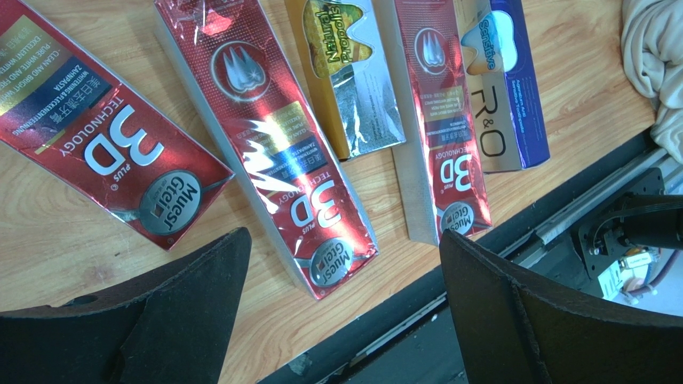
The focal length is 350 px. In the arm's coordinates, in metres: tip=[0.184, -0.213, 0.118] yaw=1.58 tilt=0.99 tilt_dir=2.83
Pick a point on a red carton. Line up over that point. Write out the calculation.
Red carton: pixel (79, 123)
Spot straight below the gripper: (294, 230)
Error right in the picture ≈ -0.111 m
Error up in the picture ≈ 0.054 m
Picture right, in the arm's axes = (cos(yaw), sin(yaw)) = (cos(1.58), sin(1.58)) = (-0.009, 1.000)
Picture up, in the arm's axes = (-sin(yaw), cos(yaw)) = (-1.000, -0.009)
Move = error right × picture right + error up × picture up = -0.111 × (-0.009, 1.000) + 0.054 × (-1.000, -0.009) = (-0.053, -0.111) m
Target = tip + move = (0.184, -0.213) + (-0.053, -0.111) = (0.131, -0.324) m
Distance to move = √((-0.053)² + (-0.111)²) = 0.123 m
Lined up before moving (within 0.02 m)? 0.123 ≥ 0.02, so no
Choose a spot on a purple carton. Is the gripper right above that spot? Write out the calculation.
Purple carton: pixel (492, 25)
Spot straight below the gripper: (294, 230)
Error right in the picture ≈ 0.159 m
Error up in the picture ≈ 0.163 m
Picture right, in the arm's axes = (cos(yaw), sin(yaw)) = (cos(1.58), sin(1.58)) = (-0.009, 1.000)
Picture up, in the arm's axes = (-sin(yaw), cos(yaw)) = (-1.000, -0.009)
Move = error right × picture right + error up × picture up = 0.159 × (-0.009, 1.000) + 0.163 × (-1.000, -0.009) = (-0.164, 0.158) m
Target = tip + move = (0.184, -0.213) + (-0.164, 0.158) = (0.020, -0.055) m
Distance to move = √((-0.164)² + 0.158²) = 0.228 m
Lined up (within 0.02 m)? 0.228 ≥ 0.02, so no
